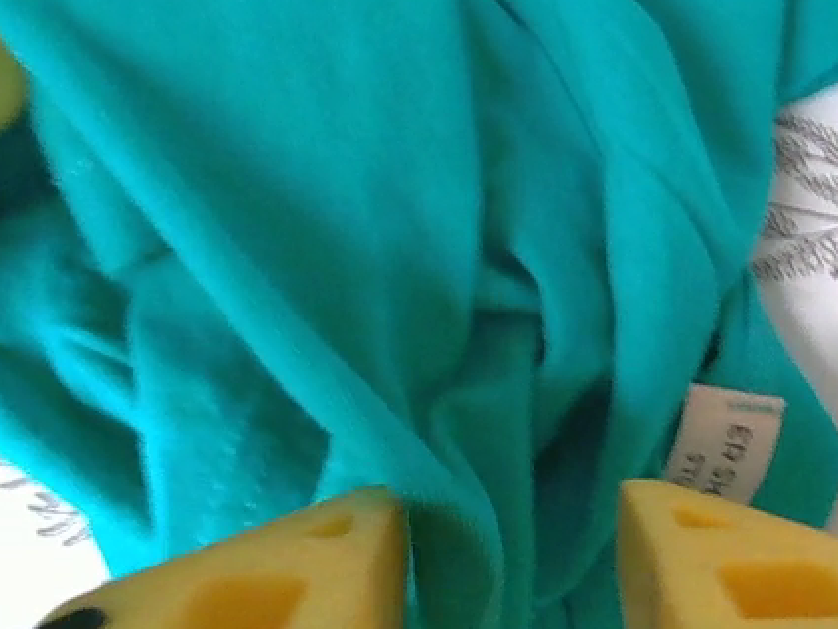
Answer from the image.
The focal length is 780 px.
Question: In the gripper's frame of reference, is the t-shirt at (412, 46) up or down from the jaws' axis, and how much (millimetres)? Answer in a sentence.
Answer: In the tool frame, the vertical correction needed to align with the t-shirt at (412, 46) is 48 millimetres up.

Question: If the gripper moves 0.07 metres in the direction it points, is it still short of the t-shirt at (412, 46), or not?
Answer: No

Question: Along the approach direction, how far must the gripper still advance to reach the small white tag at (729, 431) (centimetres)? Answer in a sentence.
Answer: To be level with the small white tag at (729, 431), the gripper must still advance 2.6 centimetres.

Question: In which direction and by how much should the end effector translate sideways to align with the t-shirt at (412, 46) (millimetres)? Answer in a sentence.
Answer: The horizontal offset in the image from the tool tip to the t-shirt at (412, 46) is 14 millimetres left.

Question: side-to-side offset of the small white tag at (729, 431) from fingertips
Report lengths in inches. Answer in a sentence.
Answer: The arm's lateral step to align the jaws with the small white tag at (729, 431) is 1.3 inches right.

